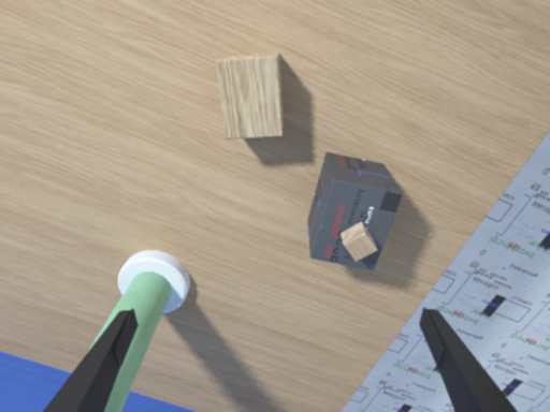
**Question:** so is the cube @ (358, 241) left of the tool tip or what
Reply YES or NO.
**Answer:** NO.

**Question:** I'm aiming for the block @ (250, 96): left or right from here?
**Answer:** Easy: left.

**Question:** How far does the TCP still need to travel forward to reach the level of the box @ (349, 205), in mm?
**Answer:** Approx. 227 mm.

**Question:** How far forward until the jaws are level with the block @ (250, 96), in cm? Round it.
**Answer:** Close to 27 cm.

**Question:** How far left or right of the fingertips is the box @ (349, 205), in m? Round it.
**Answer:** It's 0.07 m right.

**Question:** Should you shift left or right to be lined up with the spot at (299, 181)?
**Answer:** Right, I think.

